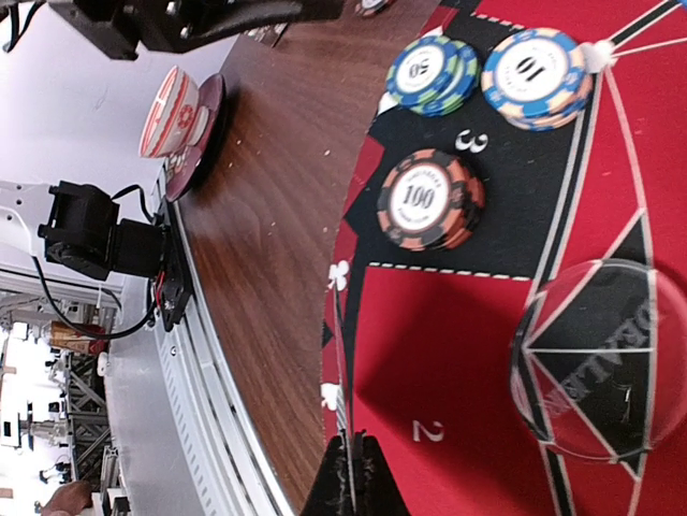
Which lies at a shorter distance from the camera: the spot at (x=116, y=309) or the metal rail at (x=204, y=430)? That would be the metal rail at (x=204, y=430).
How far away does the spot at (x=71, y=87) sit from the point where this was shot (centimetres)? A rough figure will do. Somewhere near 38 cm.
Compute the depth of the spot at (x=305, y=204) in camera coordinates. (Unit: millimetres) Maybe 217 mm.
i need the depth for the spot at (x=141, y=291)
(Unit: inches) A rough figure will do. About 19 in.
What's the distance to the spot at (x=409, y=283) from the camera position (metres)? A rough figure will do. It's about 0.15 m away.
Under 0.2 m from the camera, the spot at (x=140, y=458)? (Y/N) N.
